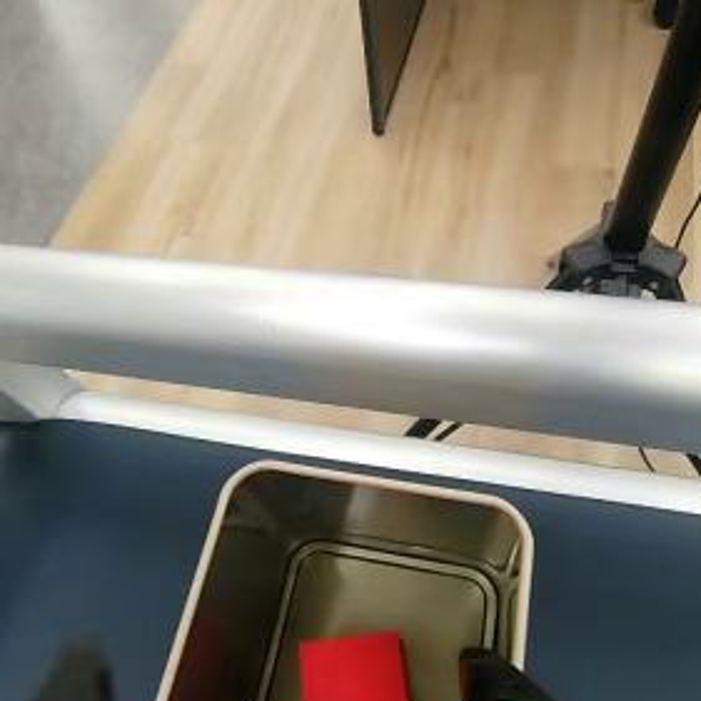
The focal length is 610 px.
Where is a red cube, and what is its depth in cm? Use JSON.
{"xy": [355, 694], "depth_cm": 17.4}
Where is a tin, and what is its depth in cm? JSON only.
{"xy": [215, 570], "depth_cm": 14.9}
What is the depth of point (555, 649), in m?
0.190
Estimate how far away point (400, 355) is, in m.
0.151
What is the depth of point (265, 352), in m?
0.157
